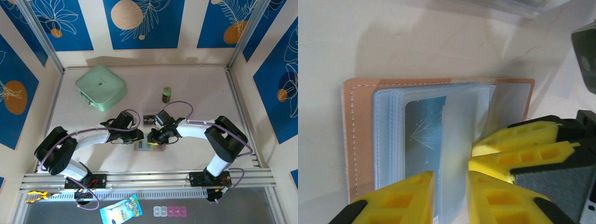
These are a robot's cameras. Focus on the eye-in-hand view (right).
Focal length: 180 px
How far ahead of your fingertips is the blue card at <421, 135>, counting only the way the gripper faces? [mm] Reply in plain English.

16 mm from the fingertips.

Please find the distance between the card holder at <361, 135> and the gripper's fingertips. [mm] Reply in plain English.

Something like 49 mm.

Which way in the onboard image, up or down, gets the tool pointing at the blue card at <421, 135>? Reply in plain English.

Direction: up.

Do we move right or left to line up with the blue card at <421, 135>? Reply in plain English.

Left for the blue card at <421, 135>.

